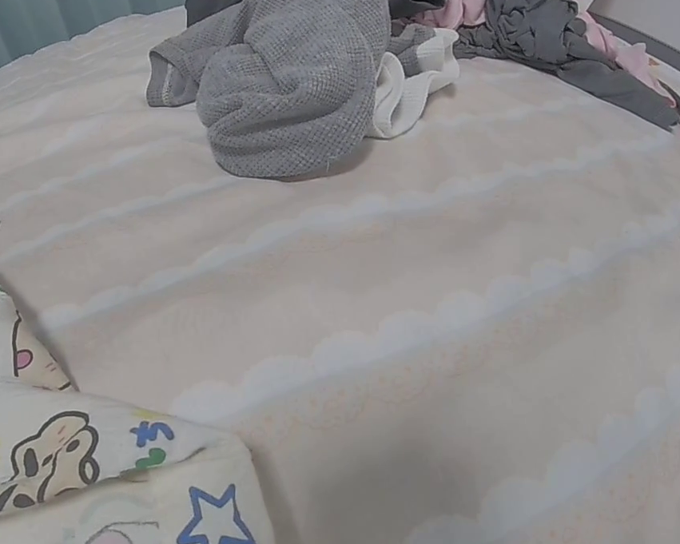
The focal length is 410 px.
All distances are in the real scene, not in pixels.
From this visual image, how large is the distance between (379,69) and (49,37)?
1.20m

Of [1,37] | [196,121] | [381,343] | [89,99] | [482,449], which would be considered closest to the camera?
[482,449]

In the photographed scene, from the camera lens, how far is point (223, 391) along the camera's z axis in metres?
0.15

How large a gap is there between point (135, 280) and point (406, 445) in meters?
0.14

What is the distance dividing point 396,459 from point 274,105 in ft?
0.62

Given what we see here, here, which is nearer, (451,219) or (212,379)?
(212,379)

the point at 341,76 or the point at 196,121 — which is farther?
the point at 196,121

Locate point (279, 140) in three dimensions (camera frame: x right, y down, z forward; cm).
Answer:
(-3.2, -7.8, 24.7)

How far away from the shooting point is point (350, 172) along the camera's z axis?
265 millimetres

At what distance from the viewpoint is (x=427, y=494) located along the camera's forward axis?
0.13 metres

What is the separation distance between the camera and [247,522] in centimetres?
10.6

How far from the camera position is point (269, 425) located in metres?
0.14

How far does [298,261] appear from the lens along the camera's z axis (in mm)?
200

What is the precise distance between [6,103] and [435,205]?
58.0 centimetres

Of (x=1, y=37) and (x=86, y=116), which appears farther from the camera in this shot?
(x=1, y=37)

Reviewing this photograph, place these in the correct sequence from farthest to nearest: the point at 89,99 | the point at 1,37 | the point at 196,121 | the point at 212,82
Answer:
the point at 1,37, the point at 89,99, the point at 196,121, the point at 212,82

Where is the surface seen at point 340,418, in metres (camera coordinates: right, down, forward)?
(0.002, 0.051, 0.144)

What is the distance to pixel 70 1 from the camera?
3.126 feet

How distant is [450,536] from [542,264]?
0.14m

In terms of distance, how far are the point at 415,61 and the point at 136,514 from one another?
0.37 m

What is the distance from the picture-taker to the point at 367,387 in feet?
0.51

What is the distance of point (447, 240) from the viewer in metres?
0.22

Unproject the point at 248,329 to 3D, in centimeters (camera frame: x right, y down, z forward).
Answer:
(-3.7, 2.3, 16.8)
